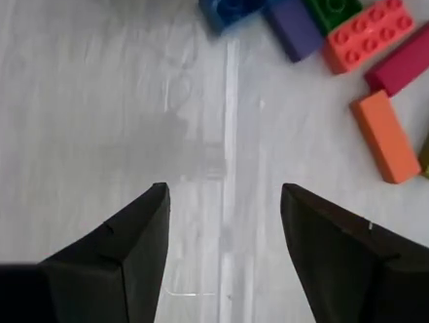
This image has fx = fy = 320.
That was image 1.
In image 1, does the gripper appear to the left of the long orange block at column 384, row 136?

Yes

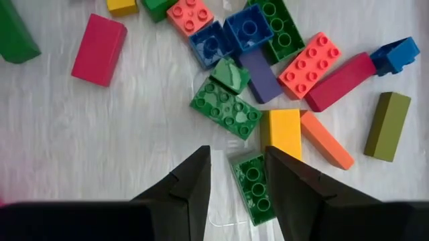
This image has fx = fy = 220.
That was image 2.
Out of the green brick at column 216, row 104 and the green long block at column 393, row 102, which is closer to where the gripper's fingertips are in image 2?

green brick

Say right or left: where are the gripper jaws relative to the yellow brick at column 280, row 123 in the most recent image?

left

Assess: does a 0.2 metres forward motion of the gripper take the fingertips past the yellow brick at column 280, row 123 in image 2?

Yes

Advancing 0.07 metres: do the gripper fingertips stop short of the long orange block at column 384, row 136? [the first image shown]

Yes

